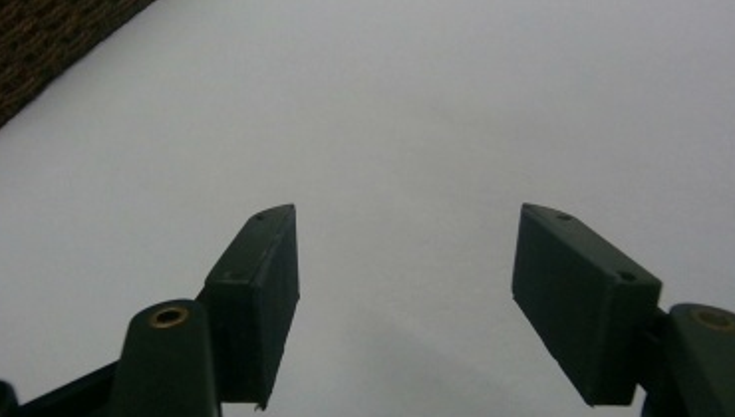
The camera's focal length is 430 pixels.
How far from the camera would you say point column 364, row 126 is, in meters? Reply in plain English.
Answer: It's about 0.242 metres away.
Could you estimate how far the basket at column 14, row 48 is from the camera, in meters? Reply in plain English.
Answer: Its depth is about 0.301 metres.
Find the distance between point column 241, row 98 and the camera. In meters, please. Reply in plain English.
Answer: It's 0.275 metres away.
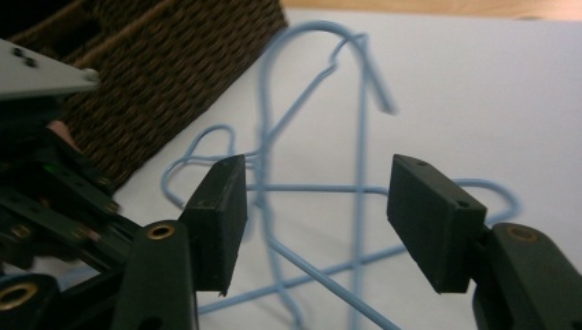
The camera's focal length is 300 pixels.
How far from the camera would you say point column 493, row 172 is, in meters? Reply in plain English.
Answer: It's about 0.221 metres away.
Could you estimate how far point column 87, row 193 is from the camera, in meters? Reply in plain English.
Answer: Its depth is about 0.178 metres.
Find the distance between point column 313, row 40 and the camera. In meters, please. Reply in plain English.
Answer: It's 0.401 metres away.
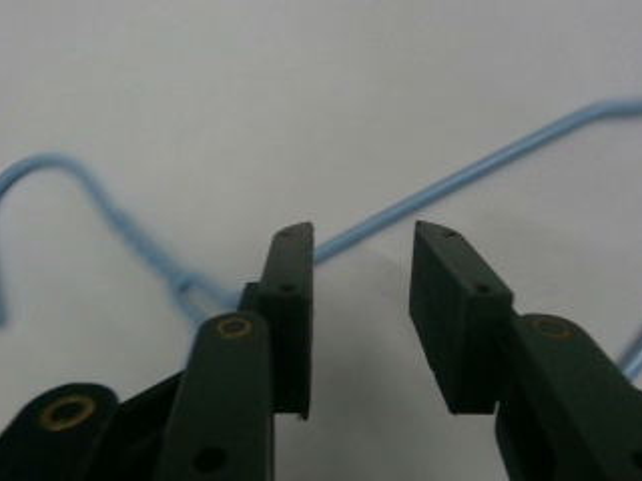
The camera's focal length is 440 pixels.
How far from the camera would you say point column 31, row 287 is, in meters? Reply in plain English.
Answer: It's about 0.155 metres away.
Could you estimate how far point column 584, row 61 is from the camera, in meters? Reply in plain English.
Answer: Its depth is about 0.135 metres.
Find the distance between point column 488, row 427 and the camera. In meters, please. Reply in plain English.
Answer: It's 0.122 metres away.
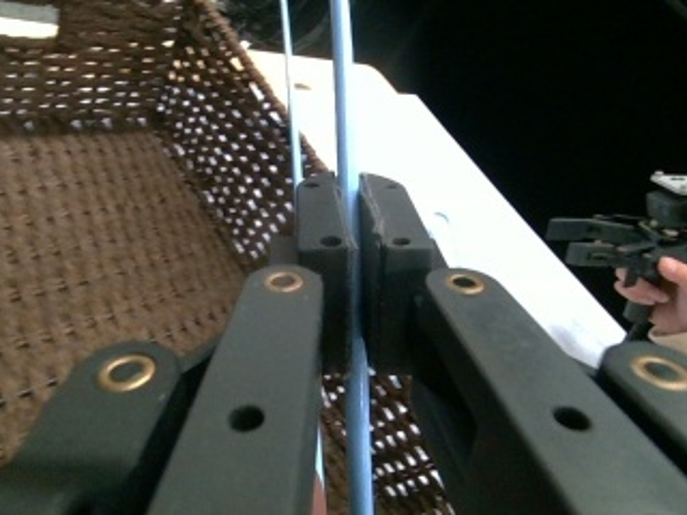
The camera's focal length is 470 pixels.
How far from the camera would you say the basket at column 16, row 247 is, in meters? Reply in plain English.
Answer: It's about 0.262 metres away.
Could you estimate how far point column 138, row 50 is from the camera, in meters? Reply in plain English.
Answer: Its depth is about 0.331 metres.
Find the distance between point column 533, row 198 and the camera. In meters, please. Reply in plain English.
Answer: It's 1.276 metres away.
